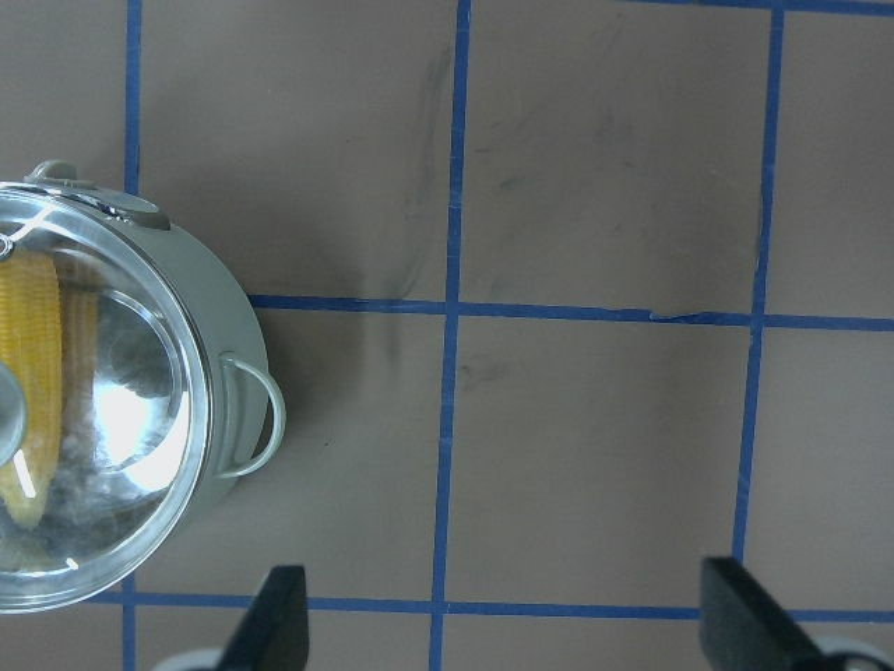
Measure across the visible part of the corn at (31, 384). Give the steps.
True span ≈ 17.2 cm
Endpoints: (31, 252), (31, 527)
Apparent span = 527 − 252 = 275 px
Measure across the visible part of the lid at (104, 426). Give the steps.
True span ≈ 21.8 cm
Endpoints: (104, 214), (104, 587)
Apparent span = 587 − 214 = 373 px
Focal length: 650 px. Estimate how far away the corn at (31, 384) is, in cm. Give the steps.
Distance from the camera = focal length × true span ÷ apparent span = 650 × 17.2 ÷ 275 = 40.7 cm
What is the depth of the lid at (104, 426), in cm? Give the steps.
Distance from the camera = focal length × true span ÷ apparent span = 650 × 21.8 ÷ 373 = 38.0 cm
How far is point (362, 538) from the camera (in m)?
0.509
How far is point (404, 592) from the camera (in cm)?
51.3
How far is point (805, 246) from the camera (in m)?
0.495
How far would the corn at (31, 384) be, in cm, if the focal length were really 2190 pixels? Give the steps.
Distance from the camera = focal length × true span ÷ apparent span = 2190 × 17.2 ÷ 275 = 137.0 cm
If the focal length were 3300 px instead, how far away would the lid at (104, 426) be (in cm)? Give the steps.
Distance from the camera = focal length × true span ÷ apparent span = 3300 × 21.8 ÷ 373 = 192.9 cm
